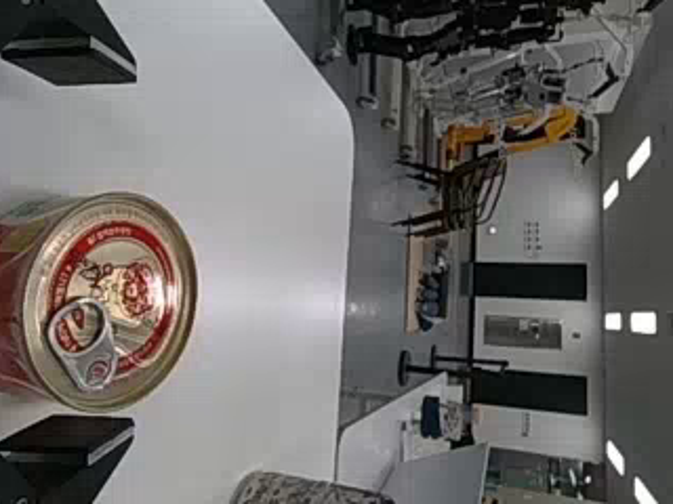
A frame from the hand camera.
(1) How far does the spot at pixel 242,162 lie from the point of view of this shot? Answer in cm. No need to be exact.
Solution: 29 centimetres
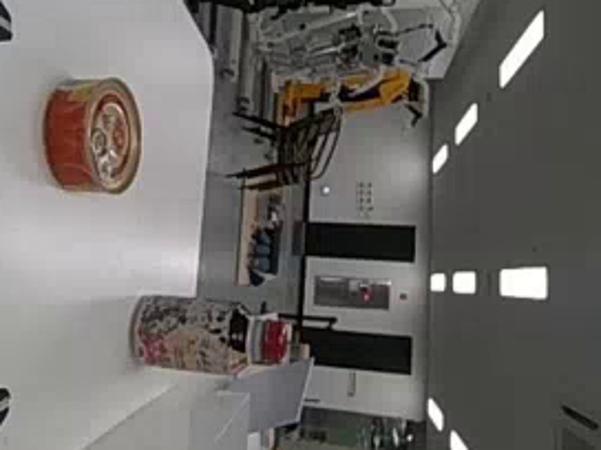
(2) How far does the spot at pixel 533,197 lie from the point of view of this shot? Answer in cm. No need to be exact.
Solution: 485 centimetres
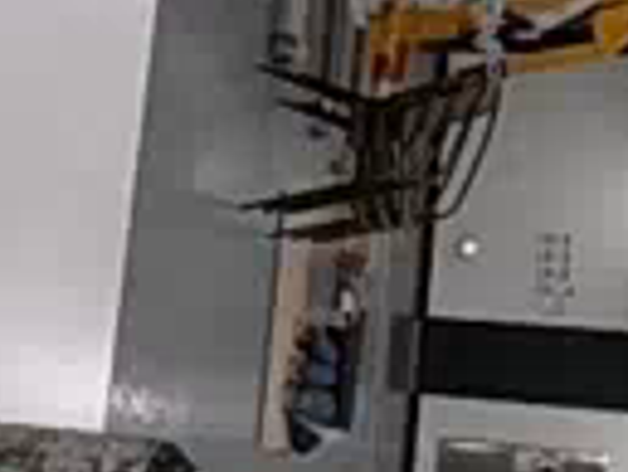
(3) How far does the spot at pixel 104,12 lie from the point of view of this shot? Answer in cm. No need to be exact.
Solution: 56 centimetres
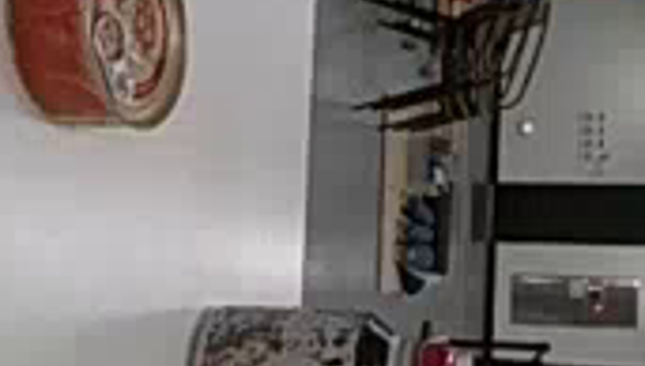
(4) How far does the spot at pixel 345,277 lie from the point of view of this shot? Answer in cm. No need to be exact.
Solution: 393 centimetres
